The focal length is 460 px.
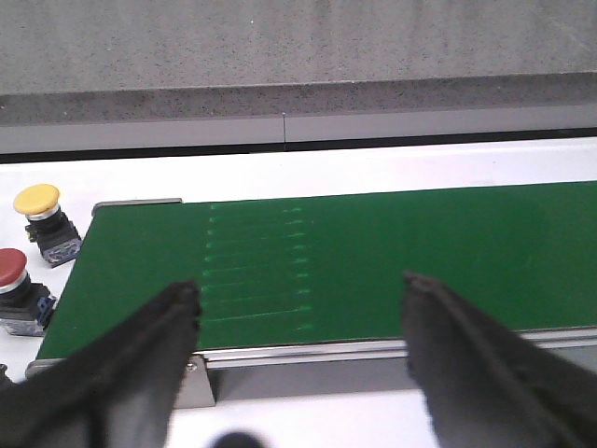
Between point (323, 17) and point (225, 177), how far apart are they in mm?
293

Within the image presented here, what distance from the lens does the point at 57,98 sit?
517 mm

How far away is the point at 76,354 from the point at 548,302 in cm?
33.2

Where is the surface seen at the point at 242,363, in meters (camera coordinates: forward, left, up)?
(0.312, 0.039, -0.109)

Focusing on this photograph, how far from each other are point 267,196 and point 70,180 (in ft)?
0.782

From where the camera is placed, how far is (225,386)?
35.6 centimetres

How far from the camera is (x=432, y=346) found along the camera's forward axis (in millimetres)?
99

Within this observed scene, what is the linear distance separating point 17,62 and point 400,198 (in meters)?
0.497

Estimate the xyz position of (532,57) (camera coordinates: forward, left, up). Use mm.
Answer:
(556, -281, 176)

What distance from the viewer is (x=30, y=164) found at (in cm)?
57.5

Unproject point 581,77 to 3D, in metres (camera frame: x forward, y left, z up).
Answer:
(0.533, -0.326, 0.145)

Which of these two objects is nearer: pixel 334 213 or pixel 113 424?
pixel 113 424

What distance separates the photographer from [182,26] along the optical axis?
64.7cm

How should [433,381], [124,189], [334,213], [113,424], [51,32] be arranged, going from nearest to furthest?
[113,424]
[433,381]
[334,213]
[124,189]
[51,32]

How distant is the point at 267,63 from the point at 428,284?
49.5cm

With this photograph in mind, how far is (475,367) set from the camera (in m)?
0.082

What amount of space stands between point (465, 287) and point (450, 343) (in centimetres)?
26.6

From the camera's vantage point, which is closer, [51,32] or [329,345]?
[329,345]

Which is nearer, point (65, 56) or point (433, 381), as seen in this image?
point (433, 381)

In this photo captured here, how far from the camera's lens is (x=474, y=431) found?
83mm

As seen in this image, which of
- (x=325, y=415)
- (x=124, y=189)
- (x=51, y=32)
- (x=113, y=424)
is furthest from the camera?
(x=51, y=32)

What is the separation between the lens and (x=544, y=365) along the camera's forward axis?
7.5 centimetres

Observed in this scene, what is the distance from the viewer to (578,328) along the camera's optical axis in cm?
31.2
